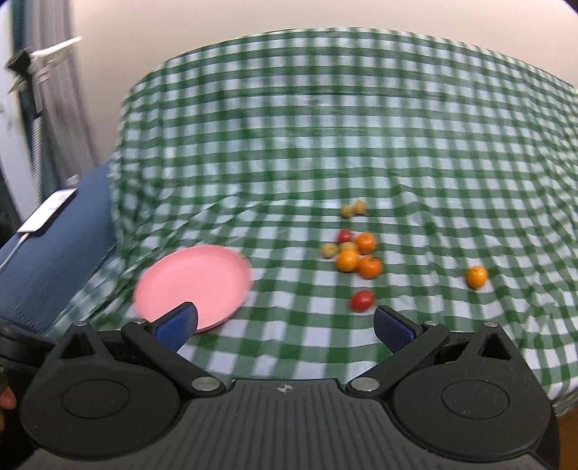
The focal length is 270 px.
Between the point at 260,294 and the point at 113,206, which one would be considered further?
the point at 113,206

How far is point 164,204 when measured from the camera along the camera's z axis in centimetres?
62.9

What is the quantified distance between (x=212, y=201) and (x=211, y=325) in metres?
0.384

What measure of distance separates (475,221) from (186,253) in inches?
23.64

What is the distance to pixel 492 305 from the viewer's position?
323 millimetres

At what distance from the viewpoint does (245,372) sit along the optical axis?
0.304 m

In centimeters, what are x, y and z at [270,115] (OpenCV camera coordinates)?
(-4.0, -32.6, 64.1)

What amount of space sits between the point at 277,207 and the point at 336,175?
0.164 metres

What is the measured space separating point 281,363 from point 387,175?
1.629ft

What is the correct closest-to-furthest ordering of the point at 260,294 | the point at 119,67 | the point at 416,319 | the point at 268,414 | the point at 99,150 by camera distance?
the point at 268,414
the point at 416,319
the point at 260,294
the point at 119,67
the point at 99,150

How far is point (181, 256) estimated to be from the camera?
0.475 meters

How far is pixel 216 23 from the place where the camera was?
25.36 inches

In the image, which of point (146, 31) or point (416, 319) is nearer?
point (416, 319)

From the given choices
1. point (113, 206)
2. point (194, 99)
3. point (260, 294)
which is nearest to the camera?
point (260, 294)

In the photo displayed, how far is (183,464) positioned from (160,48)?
1.067 metres

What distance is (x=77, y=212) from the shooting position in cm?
41.0

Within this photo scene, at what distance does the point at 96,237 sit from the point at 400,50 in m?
0.865

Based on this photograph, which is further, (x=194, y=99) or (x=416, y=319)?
(x=194, y=99)

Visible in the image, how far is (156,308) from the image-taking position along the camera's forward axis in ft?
1.271

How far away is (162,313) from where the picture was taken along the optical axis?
15.00 inches

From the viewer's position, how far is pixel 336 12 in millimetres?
596

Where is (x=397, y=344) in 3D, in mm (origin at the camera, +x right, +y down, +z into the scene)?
(46, 42, 100)

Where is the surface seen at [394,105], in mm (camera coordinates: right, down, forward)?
(283, -357, 603)
